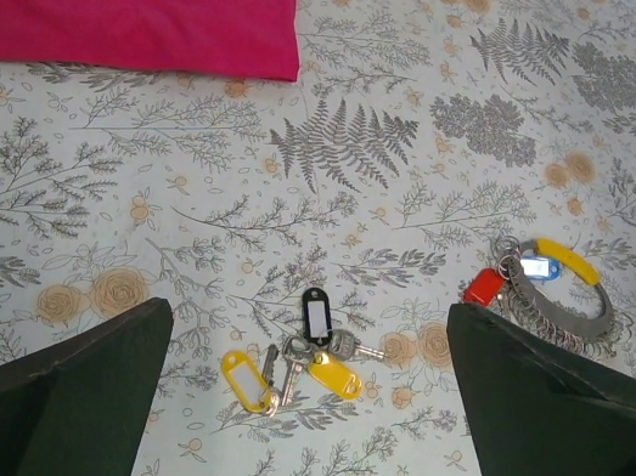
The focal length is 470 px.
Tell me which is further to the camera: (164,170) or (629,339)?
(629,339)

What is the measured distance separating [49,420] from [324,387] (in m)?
0.298

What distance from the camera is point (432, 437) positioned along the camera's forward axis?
0.375 meters

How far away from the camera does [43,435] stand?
0.080m

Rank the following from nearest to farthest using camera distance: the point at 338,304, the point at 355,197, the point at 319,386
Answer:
the point at 319,386 → the point at 338,304 → the point at 355,197

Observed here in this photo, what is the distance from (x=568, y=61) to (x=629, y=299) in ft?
0.998

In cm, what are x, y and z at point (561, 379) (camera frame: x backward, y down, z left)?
(-8.4, 2.6, -4.4)

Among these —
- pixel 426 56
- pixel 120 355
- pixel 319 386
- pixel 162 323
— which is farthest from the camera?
pixel 426 56

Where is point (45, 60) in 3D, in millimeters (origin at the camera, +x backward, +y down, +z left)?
(-376, -141, 216)

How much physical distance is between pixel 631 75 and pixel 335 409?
0.590 metres

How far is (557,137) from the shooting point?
0.538 metres

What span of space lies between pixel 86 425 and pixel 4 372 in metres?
0.020

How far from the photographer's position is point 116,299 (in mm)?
341

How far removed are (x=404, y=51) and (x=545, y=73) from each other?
190 millimetres

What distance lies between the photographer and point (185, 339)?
1.132ft

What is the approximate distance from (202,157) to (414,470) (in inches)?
12.02

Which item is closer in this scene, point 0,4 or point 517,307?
point 0,4

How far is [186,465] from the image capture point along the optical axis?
0.317 metres

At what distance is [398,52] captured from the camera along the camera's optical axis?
50.8 cm

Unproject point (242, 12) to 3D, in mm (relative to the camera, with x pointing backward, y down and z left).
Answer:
(-438, -207, 69)

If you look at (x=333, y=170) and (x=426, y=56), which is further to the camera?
(x=426, y=56)

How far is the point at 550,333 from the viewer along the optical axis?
0.441 meters

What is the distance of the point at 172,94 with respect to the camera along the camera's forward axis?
411 mm
